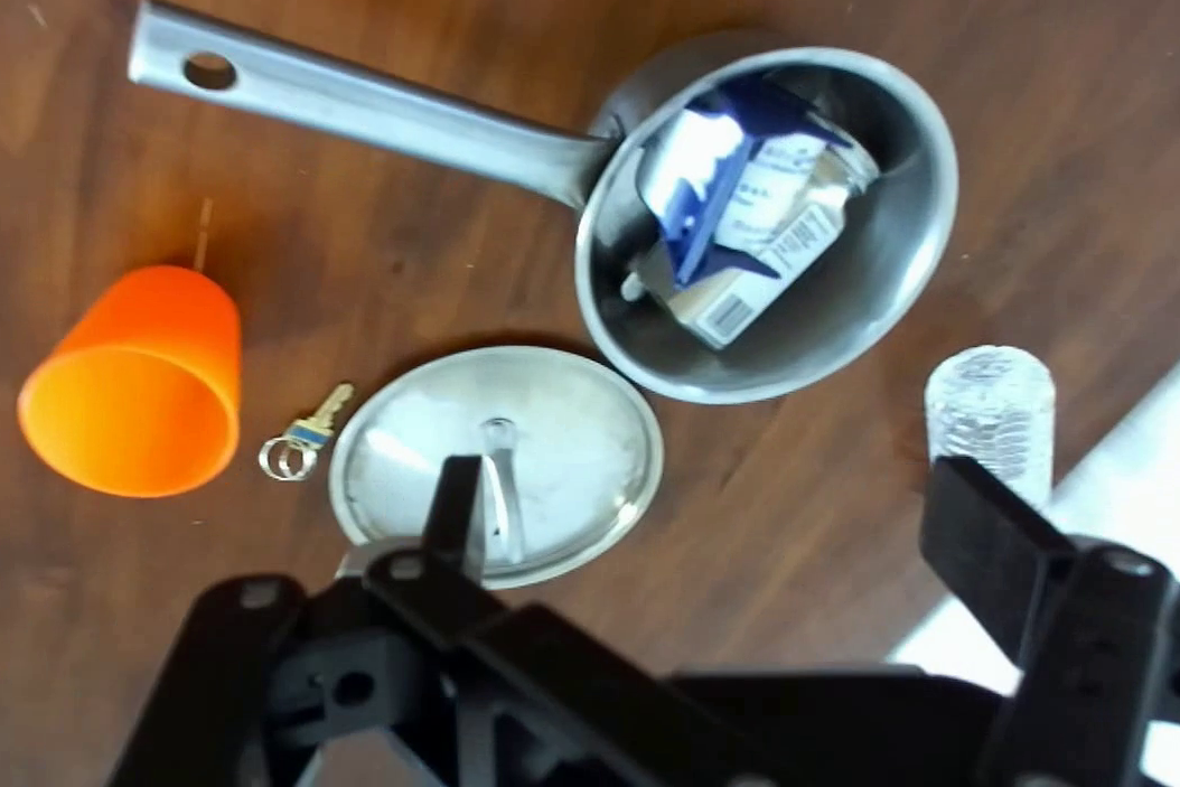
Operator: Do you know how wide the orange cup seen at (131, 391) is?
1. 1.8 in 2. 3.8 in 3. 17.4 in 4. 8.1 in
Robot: 2.
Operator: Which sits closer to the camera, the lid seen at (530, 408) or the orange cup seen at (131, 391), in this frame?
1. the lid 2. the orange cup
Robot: 2.
